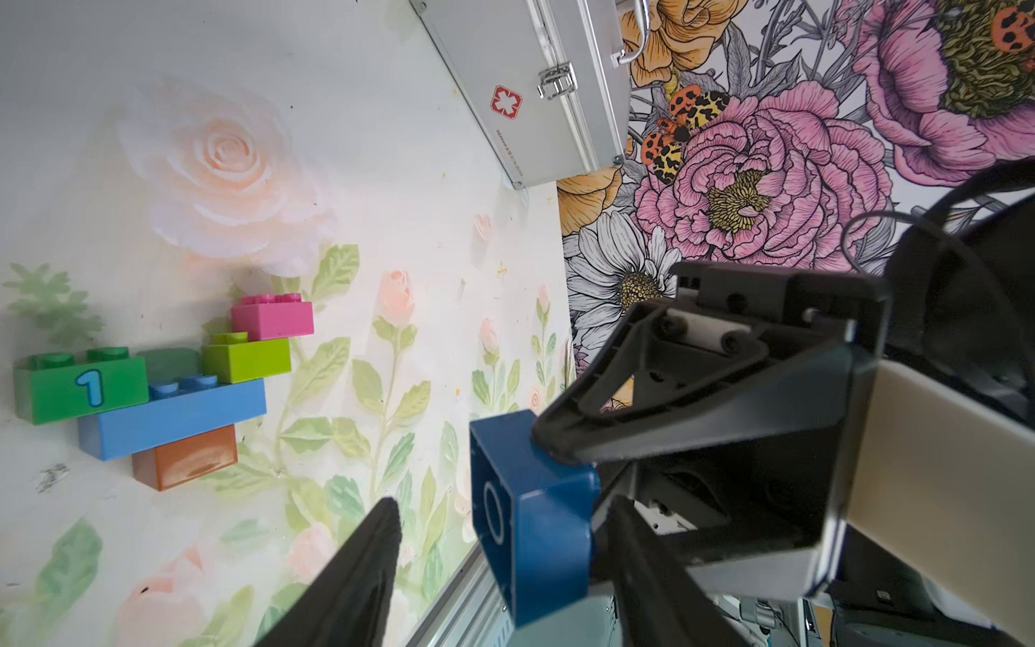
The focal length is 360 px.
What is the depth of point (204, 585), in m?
0.20
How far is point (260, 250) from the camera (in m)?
0.23
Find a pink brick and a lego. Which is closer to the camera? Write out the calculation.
Pink brick: pixel (267, 315), depth ~ 20.7 cm
Lego: pixel (192, 407), depth ~ 17.5 cm
Depths: 17.5 < 20.7
Closer to the camera: lego
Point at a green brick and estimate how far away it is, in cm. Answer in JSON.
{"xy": [242, 360], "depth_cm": 19.5}
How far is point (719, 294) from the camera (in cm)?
13.8
